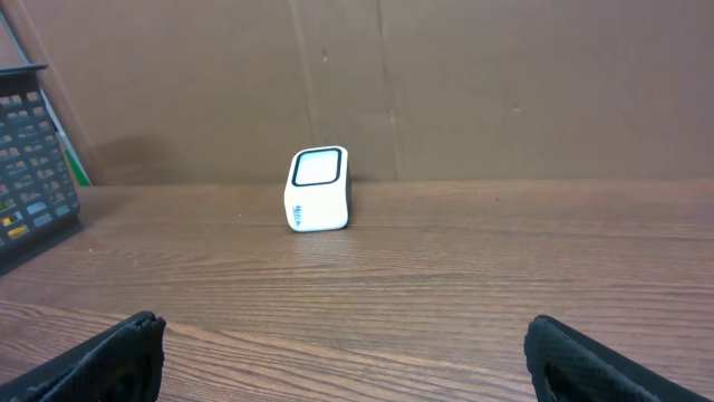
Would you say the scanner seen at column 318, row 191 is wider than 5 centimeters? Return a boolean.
True
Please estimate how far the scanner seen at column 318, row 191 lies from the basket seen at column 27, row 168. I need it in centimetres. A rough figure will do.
47 centimeters.
